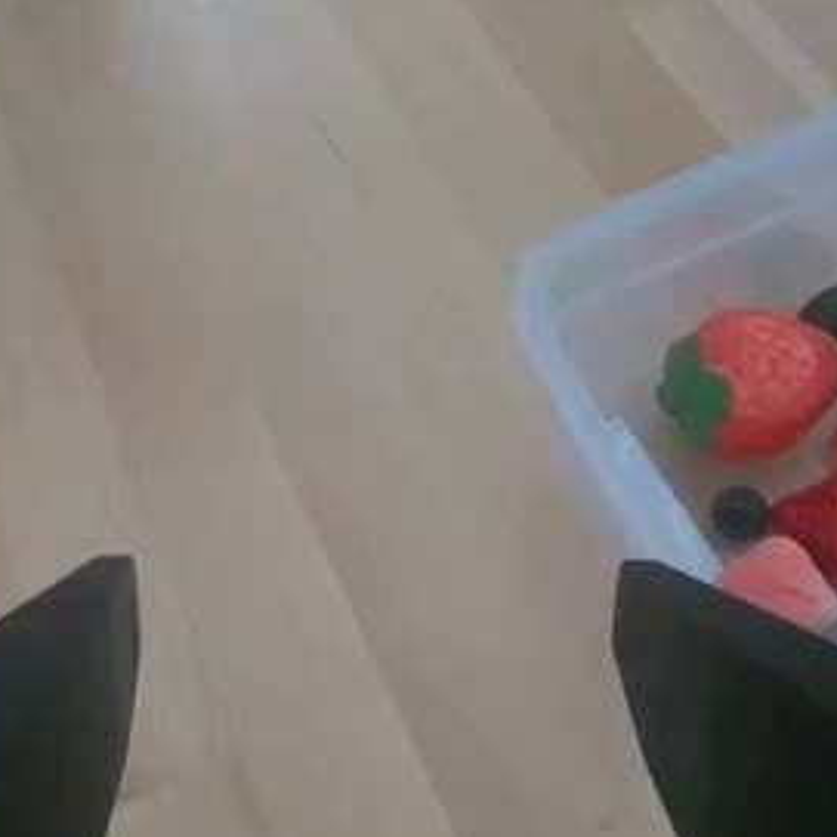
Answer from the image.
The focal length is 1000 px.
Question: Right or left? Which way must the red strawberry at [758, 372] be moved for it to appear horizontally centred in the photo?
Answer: left

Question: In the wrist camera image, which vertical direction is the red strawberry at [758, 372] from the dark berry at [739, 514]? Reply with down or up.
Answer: up

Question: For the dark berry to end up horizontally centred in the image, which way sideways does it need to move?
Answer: left

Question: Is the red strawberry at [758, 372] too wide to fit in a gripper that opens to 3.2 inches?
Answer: nope

